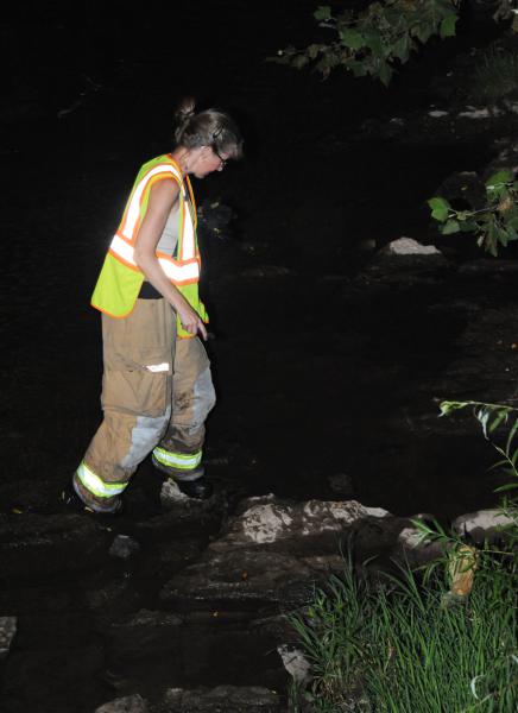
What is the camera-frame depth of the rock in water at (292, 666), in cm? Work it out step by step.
Edge pixels: (283, 644), (306, 683)
Real span parallel to the image plane ≈ 16.7 cm
Apparent span = √((306 − 283)² + (683 − 644)²) = 45 px
Focal length ≈ 1950 px
Depth = focal length × real span / apparent span = 1950 × 16.7 / 45 = 723.7 cm
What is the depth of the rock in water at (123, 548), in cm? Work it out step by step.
Edge pixels: (109, 547), (139, 547)
Real span parallel to the image plane ≈ 12.9 cm
Apparent span = 139 − 109 = 30 px
Depth = focal length × real span / apparent span = 1950 × 12.9 / 30 = 838.5 cm
